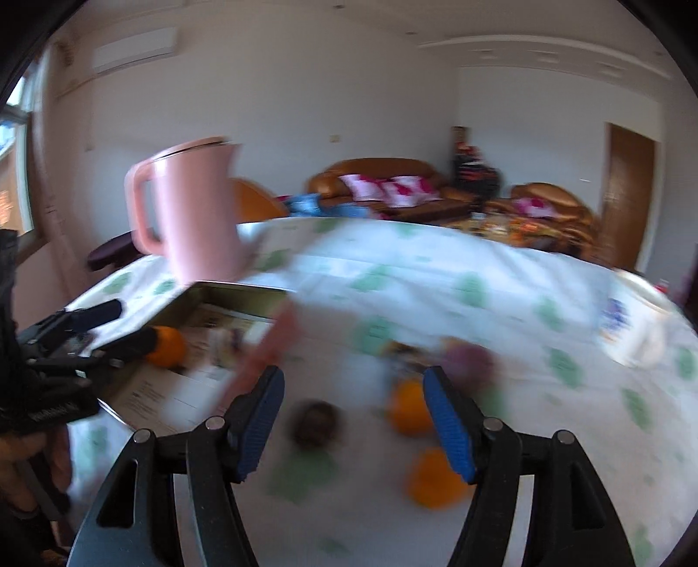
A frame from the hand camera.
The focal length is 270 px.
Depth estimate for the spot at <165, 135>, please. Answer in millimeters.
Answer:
Roughly 1532 millimeters.
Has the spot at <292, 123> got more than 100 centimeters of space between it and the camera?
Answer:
Yes.
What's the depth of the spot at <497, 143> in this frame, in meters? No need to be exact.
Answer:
Roughly 3.23 meters.
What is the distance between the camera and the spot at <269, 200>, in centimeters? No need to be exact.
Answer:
Roughly 127 centimeters.
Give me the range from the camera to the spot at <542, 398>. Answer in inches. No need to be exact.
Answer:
Roughly 7 inches.
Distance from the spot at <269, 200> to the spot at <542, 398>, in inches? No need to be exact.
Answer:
Roughly 54 inches.
